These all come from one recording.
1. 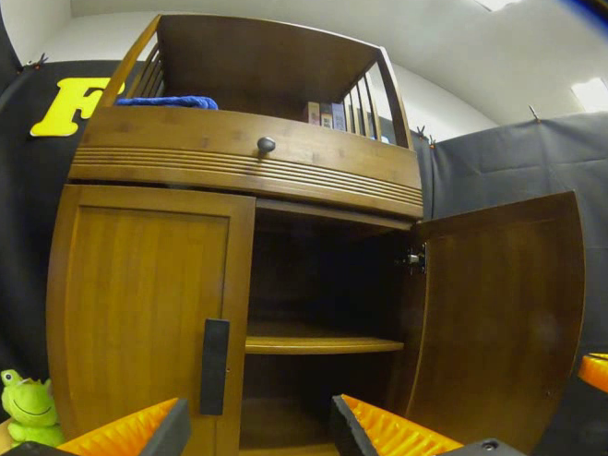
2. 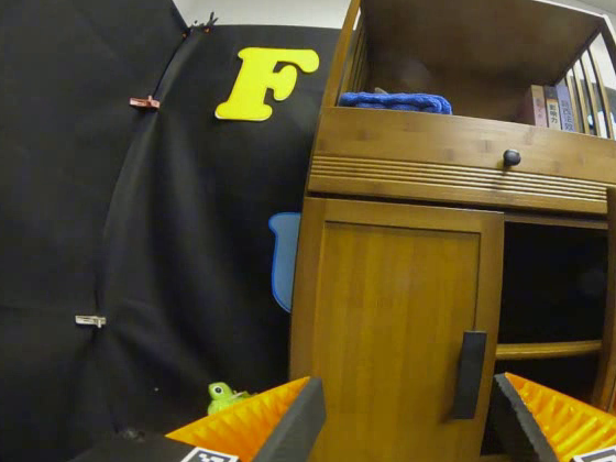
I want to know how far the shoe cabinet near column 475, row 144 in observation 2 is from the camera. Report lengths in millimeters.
Looks like 457 mm.
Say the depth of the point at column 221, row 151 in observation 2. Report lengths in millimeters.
It's about 1010 mm away.
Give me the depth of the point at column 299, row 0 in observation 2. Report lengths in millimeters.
1649 mm from the camera.
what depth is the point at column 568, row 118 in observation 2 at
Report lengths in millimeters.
Roughly 621 mm.
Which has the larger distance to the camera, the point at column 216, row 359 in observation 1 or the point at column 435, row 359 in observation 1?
The point at column 435, row 359 in observation 1 is farther.
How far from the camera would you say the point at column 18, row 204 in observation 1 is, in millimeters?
The camera is 574 mm from the point at column 18, row 204 in observation 1.
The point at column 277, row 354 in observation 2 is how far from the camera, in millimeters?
Looks like 929 mm.
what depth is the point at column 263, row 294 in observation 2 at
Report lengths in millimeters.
It's roughly 952 mm from the lens.
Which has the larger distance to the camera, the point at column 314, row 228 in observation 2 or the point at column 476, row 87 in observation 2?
The point at column 476, row 87 in observation 2 is further.
